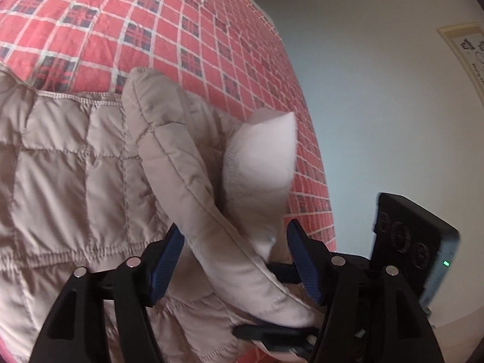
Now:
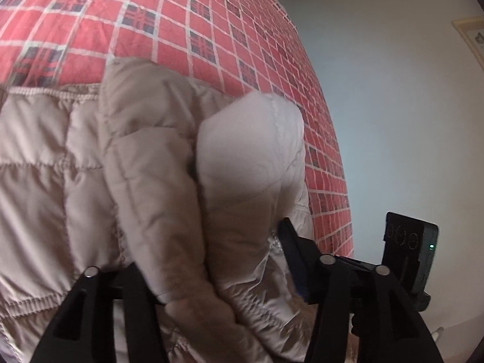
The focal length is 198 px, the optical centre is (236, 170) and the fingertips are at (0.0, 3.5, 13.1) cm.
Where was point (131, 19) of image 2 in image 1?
[131, 37]
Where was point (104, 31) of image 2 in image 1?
[109, 47]
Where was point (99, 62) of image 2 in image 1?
[105, 74]
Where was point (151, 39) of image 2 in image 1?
[148, 56]
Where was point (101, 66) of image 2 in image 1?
[107, 78]
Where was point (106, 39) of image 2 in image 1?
[111, 55]
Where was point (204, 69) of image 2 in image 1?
[191, 83]
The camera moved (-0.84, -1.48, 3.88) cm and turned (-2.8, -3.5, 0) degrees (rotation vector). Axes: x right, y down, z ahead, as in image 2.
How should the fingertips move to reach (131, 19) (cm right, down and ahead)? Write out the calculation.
Same point in image 1: (131, 37)
Lens distortion: too large to triangulate
Depth by eye ≈ 14.8 cm
Right of the camera ≈ -11.8 cm
Down from the camera ≈ -16.9 cm
Offset = (right, down, depth) - fingertips = (-11.8, -16.9, 14.8) - (0.0, 3.5, 13.1) = (-11.8, -20.4, 1.7) cm
Between the fingers? no
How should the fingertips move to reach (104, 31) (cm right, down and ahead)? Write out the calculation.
Same point in image 1: (109, 47)
Lens distortion: too large to triangulate
Depth by eye ≈ 12.4 cm
Right of the camera ≈ -13.0 cm
Down from the camera ≈ -13.7 cm
Offset = (right, down, depth) - fingertips = (-13.0, -13.7, 12.4) - (0.0, 3.5, 13.1) = (-13.0, -17.2, -0.7) cm
Between the fingers? no
